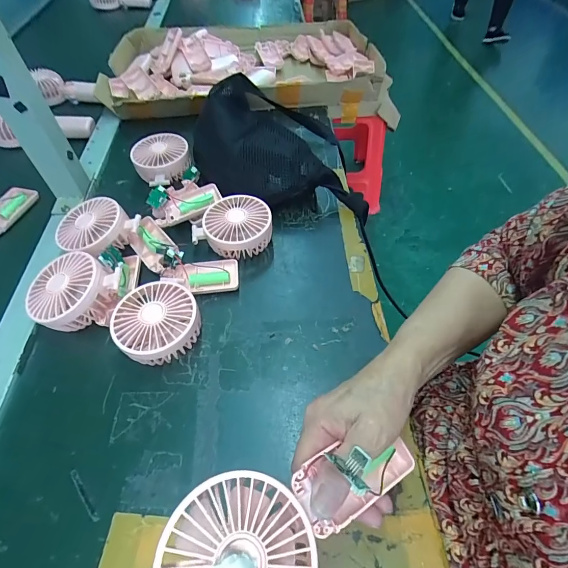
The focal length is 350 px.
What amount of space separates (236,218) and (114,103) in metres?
0.393

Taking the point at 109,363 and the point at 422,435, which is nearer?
the point at 422,435

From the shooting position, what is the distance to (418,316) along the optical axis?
302 millimetres

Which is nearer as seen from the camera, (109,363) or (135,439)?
(135,439)

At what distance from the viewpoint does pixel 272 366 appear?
363 mm

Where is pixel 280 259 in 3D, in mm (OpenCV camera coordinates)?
(-5, -32, 451)

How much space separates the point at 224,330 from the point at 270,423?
11.5 centimetres

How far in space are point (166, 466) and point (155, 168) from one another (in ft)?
1.323

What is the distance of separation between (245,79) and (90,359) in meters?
0.487

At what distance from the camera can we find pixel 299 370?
359 mm

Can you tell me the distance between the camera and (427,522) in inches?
10.95

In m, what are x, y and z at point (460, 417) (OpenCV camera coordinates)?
(0.163, 0.123, 0.320)

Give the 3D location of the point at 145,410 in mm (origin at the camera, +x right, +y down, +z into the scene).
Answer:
(-138, 125, 342)

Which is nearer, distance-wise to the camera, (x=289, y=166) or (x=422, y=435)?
(x=422, y=435)

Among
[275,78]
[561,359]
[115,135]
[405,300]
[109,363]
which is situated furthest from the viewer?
[405,300]

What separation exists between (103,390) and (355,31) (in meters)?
0.848

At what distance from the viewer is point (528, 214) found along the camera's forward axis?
1.003 feet

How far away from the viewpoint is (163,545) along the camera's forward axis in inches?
7.15

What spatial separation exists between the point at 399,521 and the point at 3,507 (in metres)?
0.335

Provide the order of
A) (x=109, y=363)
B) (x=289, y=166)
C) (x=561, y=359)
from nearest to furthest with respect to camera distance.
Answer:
(x=561, y=359)
(x=109, y=363)
(x=289, y=166)

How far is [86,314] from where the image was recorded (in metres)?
0.374

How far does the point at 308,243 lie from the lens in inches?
18.43

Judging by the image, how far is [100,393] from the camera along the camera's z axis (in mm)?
355
